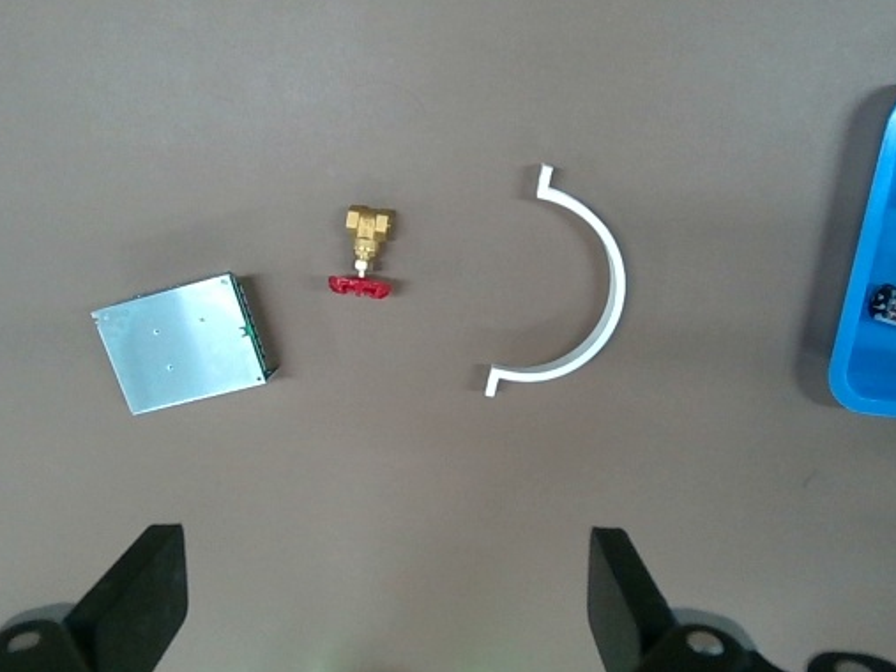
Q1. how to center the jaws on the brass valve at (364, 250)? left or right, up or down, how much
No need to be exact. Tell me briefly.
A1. 0.04 meters left and 0.07 meters up to line up with the brass valve at (364, 250).

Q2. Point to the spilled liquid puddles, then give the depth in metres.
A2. I can't spot any spilled liquid puddles.

